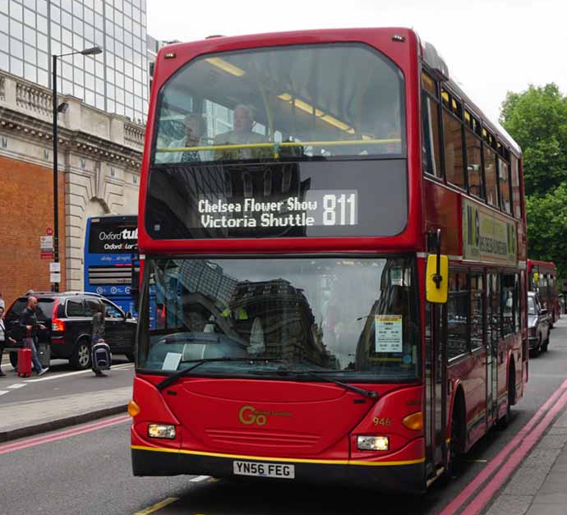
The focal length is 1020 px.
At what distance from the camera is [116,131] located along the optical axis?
39.1 m

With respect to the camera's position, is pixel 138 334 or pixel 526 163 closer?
pixel 138 334

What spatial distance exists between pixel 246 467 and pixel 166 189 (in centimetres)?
231

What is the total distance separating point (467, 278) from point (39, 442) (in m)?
5.67

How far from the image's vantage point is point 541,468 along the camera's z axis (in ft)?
33.5

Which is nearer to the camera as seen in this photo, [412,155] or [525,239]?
[412,155]

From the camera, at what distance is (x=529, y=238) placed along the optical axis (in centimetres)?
6048

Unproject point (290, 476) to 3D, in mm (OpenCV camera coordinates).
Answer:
(52, 1637, 7598)

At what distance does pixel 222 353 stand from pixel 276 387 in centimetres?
53

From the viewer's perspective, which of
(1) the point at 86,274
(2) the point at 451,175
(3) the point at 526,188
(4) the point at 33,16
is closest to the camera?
(2) the point at 451,175

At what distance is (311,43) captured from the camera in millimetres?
8202

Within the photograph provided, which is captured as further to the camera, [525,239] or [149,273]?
[525,239]

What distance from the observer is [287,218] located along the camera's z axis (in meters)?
7.90

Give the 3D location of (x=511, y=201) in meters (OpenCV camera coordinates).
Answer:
(2.96, -0.73, 13.23)

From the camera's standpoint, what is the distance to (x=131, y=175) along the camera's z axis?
4080cm

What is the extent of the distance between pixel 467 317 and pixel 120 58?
3815 cm

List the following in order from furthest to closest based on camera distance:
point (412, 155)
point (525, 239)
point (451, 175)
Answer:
1. point (525, 239)
2. point (451, 175)
3. point (412, 155)

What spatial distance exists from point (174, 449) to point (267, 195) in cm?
212

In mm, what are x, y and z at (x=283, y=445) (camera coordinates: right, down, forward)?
(-3, 1416, 7665)

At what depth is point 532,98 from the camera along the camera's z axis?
6063cm

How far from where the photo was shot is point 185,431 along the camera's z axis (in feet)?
26.1

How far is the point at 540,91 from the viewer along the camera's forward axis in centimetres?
6356

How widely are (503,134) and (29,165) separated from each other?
74.6ft
